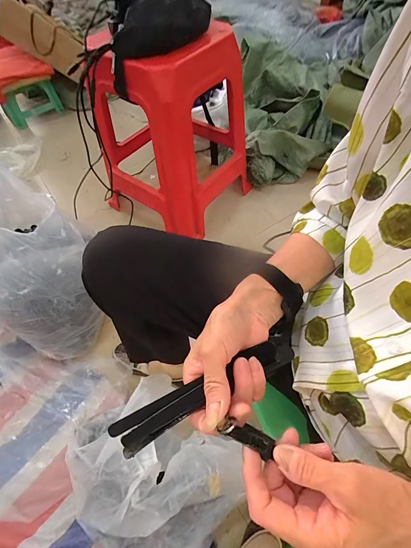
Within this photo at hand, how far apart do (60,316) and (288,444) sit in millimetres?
590

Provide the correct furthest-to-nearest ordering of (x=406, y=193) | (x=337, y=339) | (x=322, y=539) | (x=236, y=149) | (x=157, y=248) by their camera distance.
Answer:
(x=236, y=149), (x=157, y=248), (x=337, y=339), (x=406, y=193), (x=322, y=539)

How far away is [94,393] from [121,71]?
755 mm

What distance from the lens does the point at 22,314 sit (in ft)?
1.978

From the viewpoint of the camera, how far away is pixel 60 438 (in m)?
0.648

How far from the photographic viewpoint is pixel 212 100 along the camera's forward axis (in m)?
1.175

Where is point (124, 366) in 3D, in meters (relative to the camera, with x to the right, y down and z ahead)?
(-0.190, 0.220, 0.685)

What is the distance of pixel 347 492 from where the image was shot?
184 mm

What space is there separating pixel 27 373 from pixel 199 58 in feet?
2.763

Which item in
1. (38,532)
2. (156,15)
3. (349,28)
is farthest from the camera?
(349,28)

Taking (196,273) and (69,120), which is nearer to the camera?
(196,273)

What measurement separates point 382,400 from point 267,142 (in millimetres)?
983

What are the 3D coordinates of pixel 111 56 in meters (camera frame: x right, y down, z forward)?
(-0.205, -0.472, 0.641)

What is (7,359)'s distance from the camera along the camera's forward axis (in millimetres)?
719

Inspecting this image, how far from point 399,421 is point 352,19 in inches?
75.22

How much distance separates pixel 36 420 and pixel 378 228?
774mm

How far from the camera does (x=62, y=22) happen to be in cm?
149.8

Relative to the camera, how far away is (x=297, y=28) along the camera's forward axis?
148.8 centimetres

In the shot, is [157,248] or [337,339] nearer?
[337,339]

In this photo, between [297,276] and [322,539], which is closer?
[322,539]

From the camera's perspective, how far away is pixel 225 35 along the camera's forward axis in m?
0.694

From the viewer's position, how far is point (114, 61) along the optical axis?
0.644 m

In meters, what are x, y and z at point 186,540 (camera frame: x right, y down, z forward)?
(-0.033, 0.455, 0.491)
